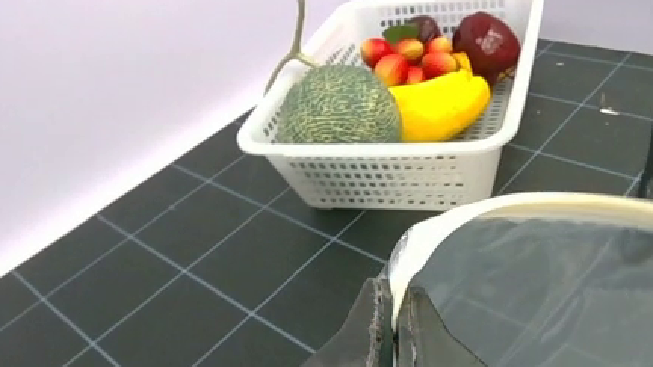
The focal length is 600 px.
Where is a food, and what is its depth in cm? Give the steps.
Pixel: (490, 44)
Endpoints: (471, 62), (507, 26)
Size in the image = sqrt((507 - 471)^2 + (62 - 26)^2) = 51 px
Physical size: about 6.2 cm
Depth = focal length * physical size / size in the image = 600 * 6.2 / 51 = 72.9 cm
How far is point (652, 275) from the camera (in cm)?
20.8
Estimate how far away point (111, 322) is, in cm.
54.7
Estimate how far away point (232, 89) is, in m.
0.814
